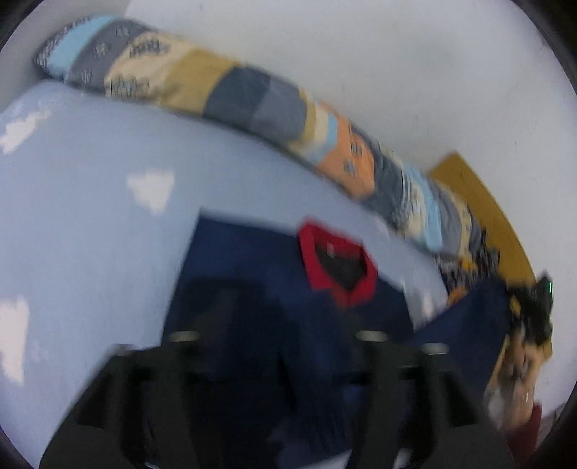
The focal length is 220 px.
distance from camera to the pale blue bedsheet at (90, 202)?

approximately 21.2cm

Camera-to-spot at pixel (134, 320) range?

approximately 17.6cm

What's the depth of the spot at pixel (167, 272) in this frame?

approximately 22.7cm

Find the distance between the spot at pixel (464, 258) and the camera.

approximately 69.6cm

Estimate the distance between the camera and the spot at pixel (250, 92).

approximately 41.9cm

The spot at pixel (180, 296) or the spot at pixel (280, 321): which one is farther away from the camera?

the spot at pixel (280, 321)

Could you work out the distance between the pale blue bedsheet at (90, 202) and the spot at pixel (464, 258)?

approximately 115.5cm

